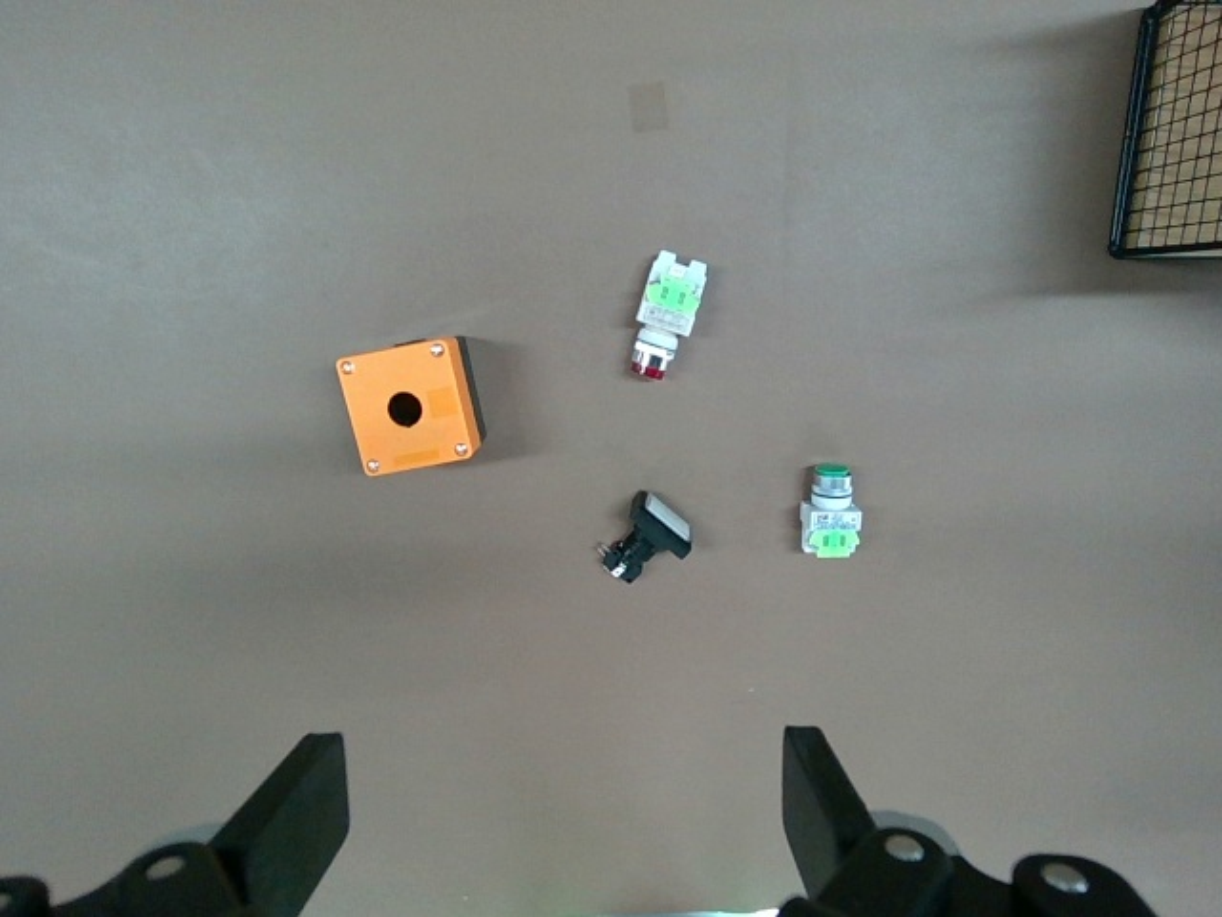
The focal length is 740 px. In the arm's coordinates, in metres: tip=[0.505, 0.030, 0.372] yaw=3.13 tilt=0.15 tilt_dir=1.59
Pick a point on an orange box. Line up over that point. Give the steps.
Orange box: pixel (409, 392)
Where the gripper would land: (599, 428)
Error right in the picture ≈ -0.116 m
Error up in the picture ≈ 0.038 m
Picture right, in the arm's axes = (cos(yaw), sin(yaw)) = (cos(3.13), sin(3.13)) = (-1.000, 0.012)
Picture up, in the arm's axes = (-sin(yaw), cos(yaw)) = (-0.012, -1.000)
Move = error right × picture right + error up × picture up = -0.116 × (-1.000, 0.012) + 0.038 × (-0.012, -1.000) = (0.116, -0.039) m
New position = tip + move = (0.505, 0.030) + (0.116, -0.039) = (0.621, -0.009) m
Distance to move = √(0.116² + (-0.039)²) = 0.122 m
Lined up before moving (within 0.02 m)? 0.122 ≥ 0.02, so no
